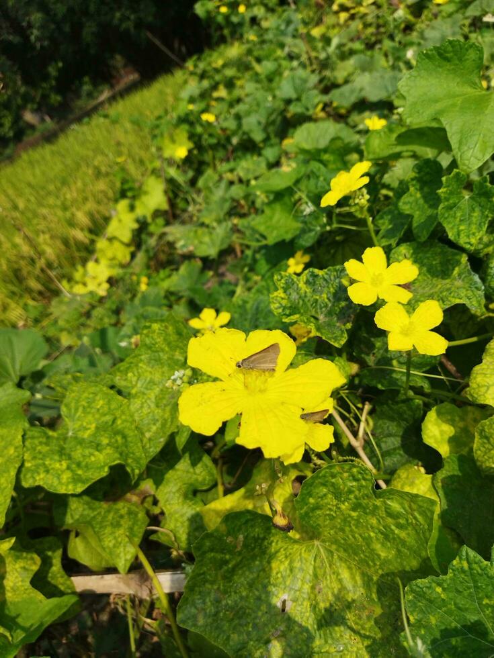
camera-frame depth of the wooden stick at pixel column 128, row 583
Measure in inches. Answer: Approx. 16.4 in.
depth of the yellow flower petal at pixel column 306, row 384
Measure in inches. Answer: Approx. 10.4 in.
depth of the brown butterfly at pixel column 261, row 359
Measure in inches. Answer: Approx. 10.2 in.
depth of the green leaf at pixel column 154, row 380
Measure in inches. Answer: Approx. 15.7 in.
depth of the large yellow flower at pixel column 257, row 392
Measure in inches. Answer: Approx. 10.4 in.
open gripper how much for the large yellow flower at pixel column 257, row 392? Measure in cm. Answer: Approx. 7.7 cm.
